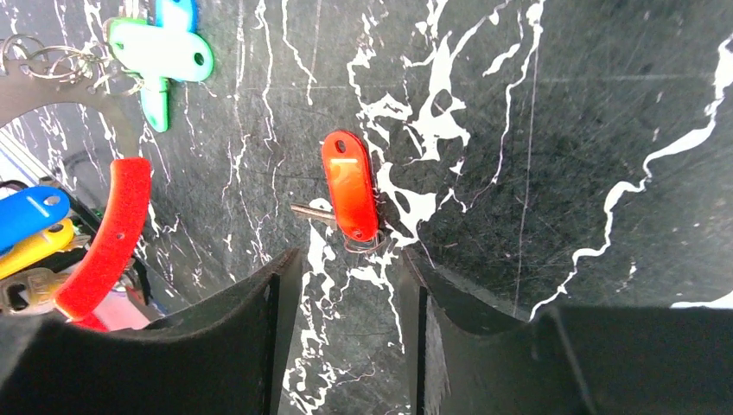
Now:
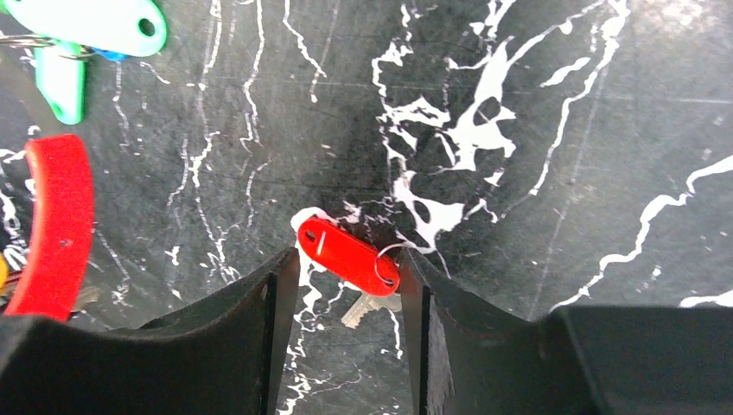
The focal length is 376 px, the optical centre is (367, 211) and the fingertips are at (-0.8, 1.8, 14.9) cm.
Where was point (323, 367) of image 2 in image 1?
[343, 356]
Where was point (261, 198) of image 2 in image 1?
[282, 190]
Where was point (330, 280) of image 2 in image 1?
[339, 268]
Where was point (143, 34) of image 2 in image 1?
[197, 64]
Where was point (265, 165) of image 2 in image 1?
[282, 161]
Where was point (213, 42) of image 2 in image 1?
[240, 61]
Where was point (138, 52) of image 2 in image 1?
[195, 78]
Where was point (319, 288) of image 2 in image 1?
[332, 276]
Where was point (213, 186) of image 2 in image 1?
[250, 181]
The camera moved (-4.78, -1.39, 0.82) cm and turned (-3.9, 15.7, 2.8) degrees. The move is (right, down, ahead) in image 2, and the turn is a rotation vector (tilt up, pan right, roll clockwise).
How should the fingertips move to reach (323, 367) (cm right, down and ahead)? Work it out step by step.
Match in image 1: (343, 356)
Lens distortion: small
With the camera's turn undone = (343, 356) rotated by (3.9, -15.7, -2.8) degrees = (244, 338)
Shift in x = 244 − 323 = -79 px
Pixels from centre = 244 − 367 = -123 px
Depth = (focal length × move right − pixels from centre × move ahead) ÷ shift = (376 × (-4.78) − (-123) × 0.82) ÷ (-79) = (-1797.28 − (-100.86)) ÷ (-79) = -1696.42 ÷ (-79) = 21.5 cm
Right of the camera = (x − centre x) × depth ÷ focal length = (323 − 367) × 21.5 ÷ 376 = -2.5 cm
Down from the camera = (y − centre y) × depth ÷ focal length = (367 − 211) × 21.5 ÷ 376 = 8.9 cm
Offset = (right, down, depth) − fingertips = (-2.5, 8.9, 21.5) − (-0.8, 1.8, 14.9) = (-1.7, 7.1, 6.6) cm
Between the fingers? no
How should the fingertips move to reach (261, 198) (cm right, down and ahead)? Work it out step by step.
Match in image 1: (282, 190)
Lens distortion: small
With the camera's turn undone = (282, 190) rotated by (3.9, -15.7, -2.8) degrees = (161, 168)
Shift in x = 161 − 261 = -100 px
Pixels from centre = 161 − 367 = -206 px
Depth = (focal length × move right − pixels from centre × move ahead) ÷ shift = (376 × (-4.78) − (-206) × 0.82) ÷ (-100) = (-1797.28 − (-168.92)) ÷ (-100) = -1628.36 ÷ (-100) = 16.3 cm
Right of the camera = (x − centre x) × depth ÷ focal length = (261 − 367) × 16.3 ÷ 376 = -4.6 cm
Down from the camera = (y − centre y) × depth ÷ focal length = (198 − 211) × 16.3 ÷ 376 = -0.6 cm
Offset = (right, down, depth) − fingertips = (-4.6, -0.6, 16.3) − (-0.8, 1.8, 14.9) = (-3.8, -2.4, 1.4) cm
Between the fingers? no
